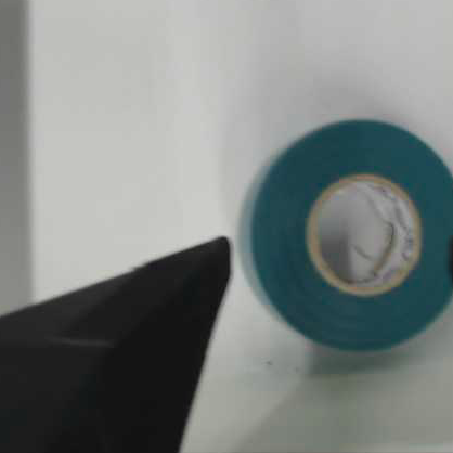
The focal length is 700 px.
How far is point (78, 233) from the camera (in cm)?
21.3
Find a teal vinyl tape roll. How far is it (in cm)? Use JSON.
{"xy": [376, 314], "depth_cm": 21.7}
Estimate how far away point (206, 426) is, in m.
0.20
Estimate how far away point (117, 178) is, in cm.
21.7
